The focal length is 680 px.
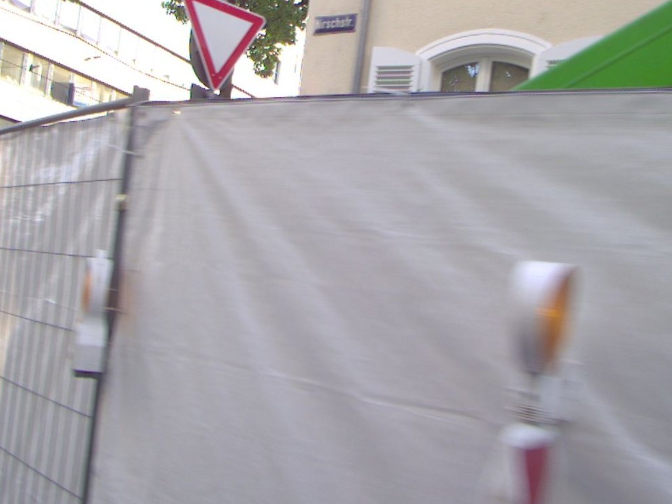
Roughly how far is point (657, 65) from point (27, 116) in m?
32.7

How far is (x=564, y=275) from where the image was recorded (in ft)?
4.06

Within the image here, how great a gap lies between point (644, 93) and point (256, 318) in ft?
3.53

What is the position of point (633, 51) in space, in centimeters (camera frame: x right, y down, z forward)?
(60, -39, 137)

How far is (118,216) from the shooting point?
2296 millimetres

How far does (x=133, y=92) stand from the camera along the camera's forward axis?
7.04 ft

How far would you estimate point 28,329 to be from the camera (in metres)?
2.72

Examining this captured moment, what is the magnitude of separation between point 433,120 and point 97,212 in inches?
52.1

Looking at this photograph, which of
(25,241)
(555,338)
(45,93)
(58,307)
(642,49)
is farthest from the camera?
(45,93)

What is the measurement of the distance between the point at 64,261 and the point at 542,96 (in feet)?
6.28

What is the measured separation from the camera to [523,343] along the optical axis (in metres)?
1.48

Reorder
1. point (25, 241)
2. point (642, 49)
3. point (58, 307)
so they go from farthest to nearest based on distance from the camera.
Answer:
point (25, 241) → point (58, 307) → point (642, 49)

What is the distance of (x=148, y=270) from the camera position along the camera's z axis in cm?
209

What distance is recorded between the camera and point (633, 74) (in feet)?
4.46

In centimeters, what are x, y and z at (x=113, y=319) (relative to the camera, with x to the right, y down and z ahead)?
(-69, 20, 210)

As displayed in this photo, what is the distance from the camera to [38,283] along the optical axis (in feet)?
9.02

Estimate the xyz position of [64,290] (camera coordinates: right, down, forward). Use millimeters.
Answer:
(-1009, 142, 2508)

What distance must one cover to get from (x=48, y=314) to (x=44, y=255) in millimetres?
241

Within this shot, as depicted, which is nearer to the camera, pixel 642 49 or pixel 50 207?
pixel 642 49

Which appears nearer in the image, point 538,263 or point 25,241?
point 538,263

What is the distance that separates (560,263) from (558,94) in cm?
34

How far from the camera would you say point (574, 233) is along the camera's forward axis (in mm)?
1283

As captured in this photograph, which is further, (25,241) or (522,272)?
(25,241)
